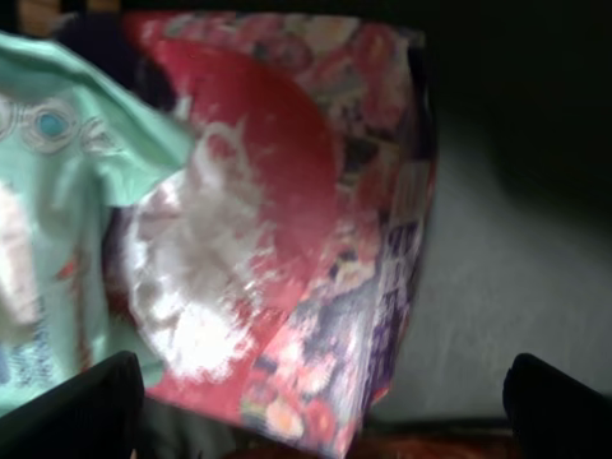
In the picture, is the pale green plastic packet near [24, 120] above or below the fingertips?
In the picture, the pale green plastic packet near [24, 120] is above the fingertips.
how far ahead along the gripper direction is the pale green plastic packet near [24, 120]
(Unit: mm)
It's 31 mm.
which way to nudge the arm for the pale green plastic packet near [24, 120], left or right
I'd say left.
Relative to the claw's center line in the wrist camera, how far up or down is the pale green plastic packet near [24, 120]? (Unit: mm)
Go 52 mm up.
